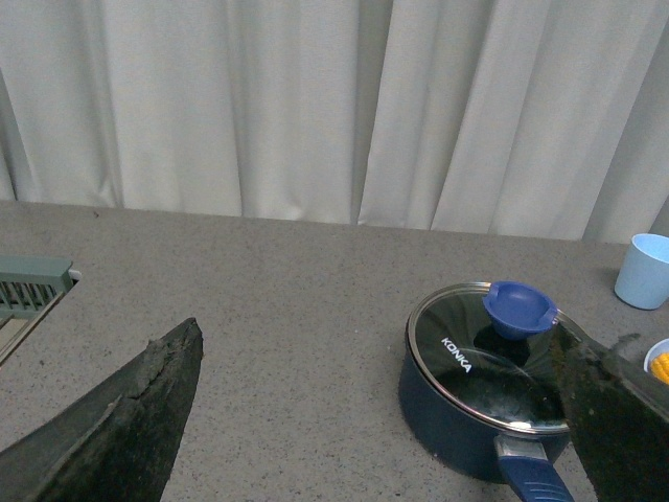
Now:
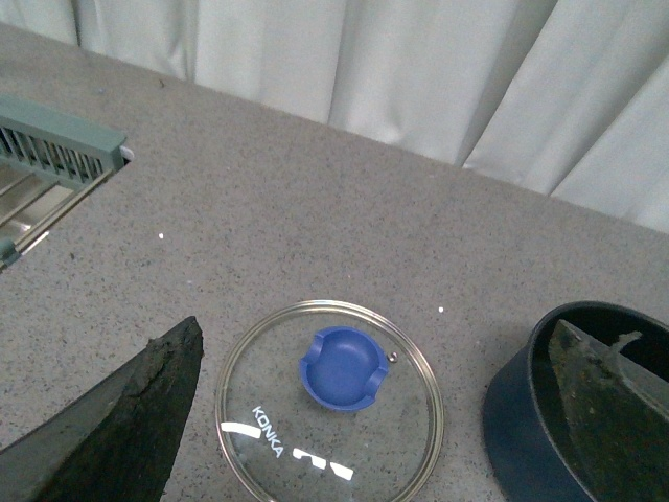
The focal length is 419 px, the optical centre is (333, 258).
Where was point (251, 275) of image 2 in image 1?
hidden
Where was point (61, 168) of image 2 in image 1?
[14, 303]
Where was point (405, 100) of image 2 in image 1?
[297, 184]
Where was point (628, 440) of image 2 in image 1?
on the gripper
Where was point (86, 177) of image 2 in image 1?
[39, 305]
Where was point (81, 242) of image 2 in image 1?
[47, 350]
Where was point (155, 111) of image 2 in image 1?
[94, 236]
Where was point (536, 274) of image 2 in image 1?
[428, 288]
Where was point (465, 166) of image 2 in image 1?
[359, 223]
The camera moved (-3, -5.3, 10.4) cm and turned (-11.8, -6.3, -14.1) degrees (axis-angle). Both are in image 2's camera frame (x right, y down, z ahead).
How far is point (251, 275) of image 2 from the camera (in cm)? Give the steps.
Same point in image 1: hidden, so can't triangulate
Estimated depth: about 38.7 cm
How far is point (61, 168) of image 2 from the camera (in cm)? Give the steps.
Same point in image 1: (14, 303)
Lens distortion: small
With the camera's turn undone = (14, 303) rotated by (11.8, 6.3, 14.1) degrees = (85, 148)
Shift in x = 85 - 61 = 24 px
Pixels from centre = 85 - 333 = -248 px
Depth = (focal length * move right - pixels from centre * move ahead) / shift = (419 * (-3) - (-248) * 10.4) / 24 = (-1257 - (-2579.2)) / 24 = 1322.2 / 24 = 55.1 cm
